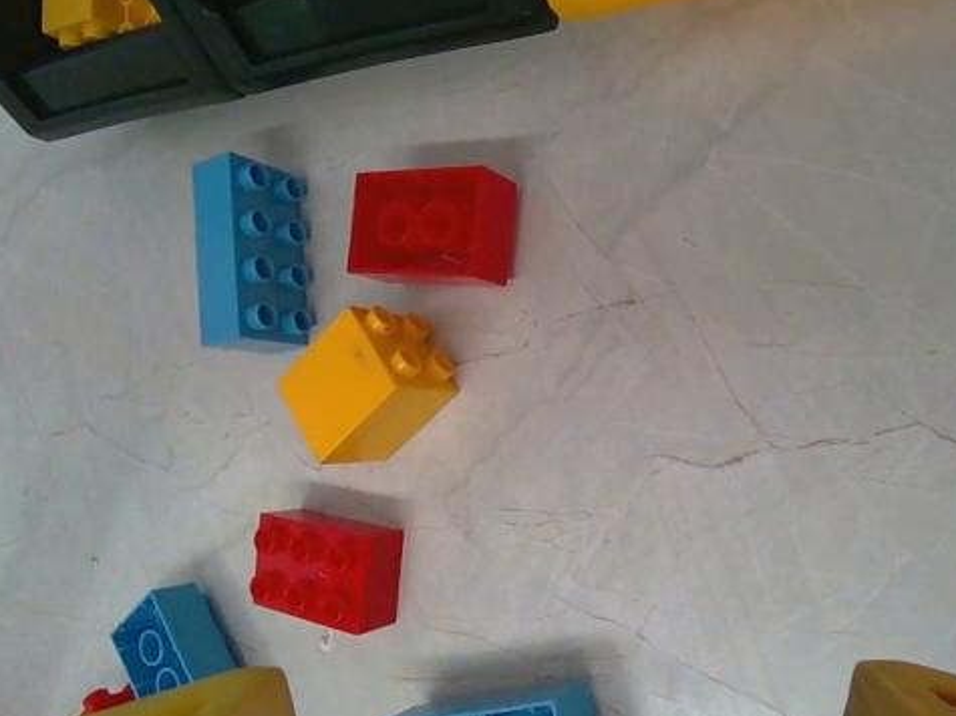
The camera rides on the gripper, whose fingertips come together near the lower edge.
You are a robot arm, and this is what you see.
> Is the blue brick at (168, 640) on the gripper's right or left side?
Left.
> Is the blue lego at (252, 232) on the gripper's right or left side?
Left.
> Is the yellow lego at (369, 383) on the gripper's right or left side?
Left.
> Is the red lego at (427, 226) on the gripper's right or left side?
Left.
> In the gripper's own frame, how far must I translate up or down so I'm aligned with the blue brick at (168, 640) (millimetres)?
Down: 130 mm.
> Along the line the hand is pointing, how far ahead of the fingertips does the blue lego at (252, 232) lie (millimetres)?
194 mm.
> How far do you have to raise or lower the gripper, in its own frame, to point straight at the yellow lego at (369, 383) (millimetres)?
Down: 22 mm.
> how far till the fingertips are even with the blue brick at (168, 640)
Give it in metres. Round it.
0.15 m.
